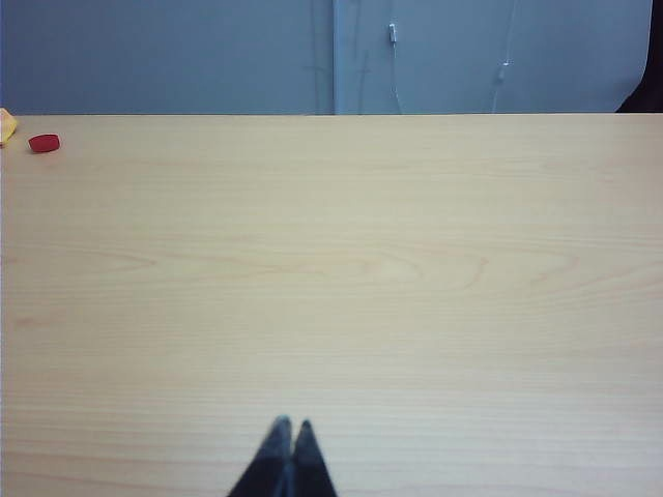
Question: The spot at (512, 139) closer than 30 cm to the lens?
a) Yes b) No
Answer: b

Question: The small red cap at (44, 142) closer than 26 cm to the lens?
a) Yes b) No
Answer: b

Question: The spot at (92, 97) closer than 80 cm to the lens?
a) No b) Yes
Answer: a

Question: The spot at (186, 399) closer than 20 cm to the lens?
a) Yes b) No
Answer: b

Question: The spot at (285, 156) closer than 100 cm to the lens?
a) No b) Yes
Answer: b

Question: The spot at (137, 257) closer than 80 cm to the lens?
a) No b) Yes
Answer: b

